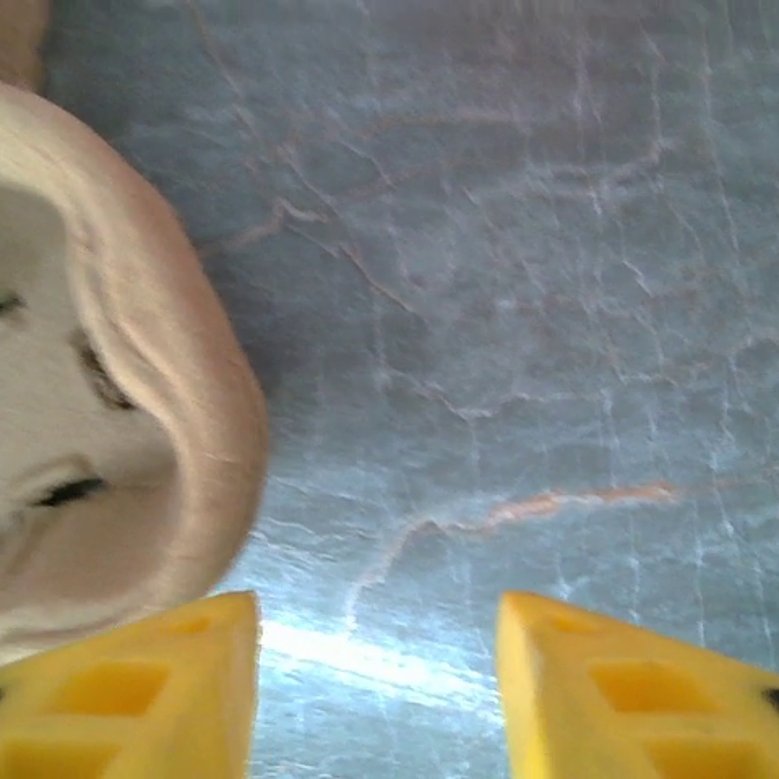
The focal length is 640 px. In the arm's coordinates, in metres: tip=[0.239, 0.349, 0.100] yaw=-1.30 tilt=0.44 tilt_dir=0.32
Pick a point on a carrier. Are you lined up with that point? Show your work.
Carrier: pixel (13, 357)
Going straight down, the gripper lands at: (386, 506)
Offset right in the image ≈ -0.087 m
Offset up in the image ≈ 0.041 m
Image right, in the arm's axes = (cos(yaw), sin(yaw)) = (cos(-1.30), sin(-1.30)) = (0.267, -0.964)
Image up, in the arm's axes = (-sin(yaw), cos(yaw)) = (0.964, 0.267)
Move = offset right × image right + offset up × image up = -0.087 × (0.267, -0.964) + 0.041 × (0.964, 0.267) = (0.016, 0.095) m
New position = tip + move = (0.239, 0.349) + (0.016, 0.095) = (0.255, 0.444) m
Length of the move = √(0.016² + 0.095²) = 0.096 m
Lined up (within 0.02 m)? 0.096 ≥ 0.02, so no
